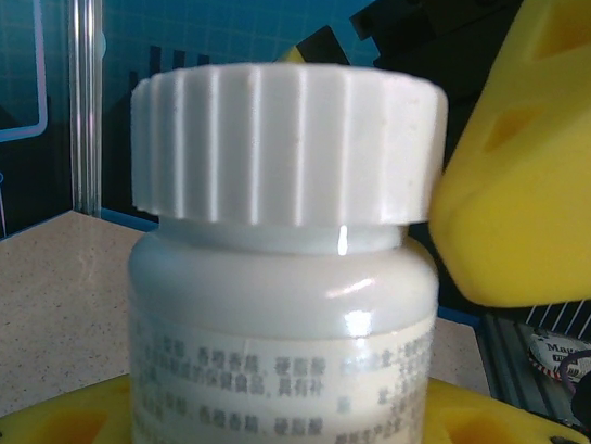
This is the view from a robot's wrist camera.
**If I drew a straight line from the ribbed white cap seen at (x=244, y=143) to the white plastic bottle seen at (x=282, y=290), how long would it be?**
around 0.7 inches

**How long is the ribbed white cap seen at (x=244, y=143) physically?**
around 1.7 inches

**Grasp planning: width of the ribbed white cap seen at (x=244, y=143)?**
around 0.7 inches

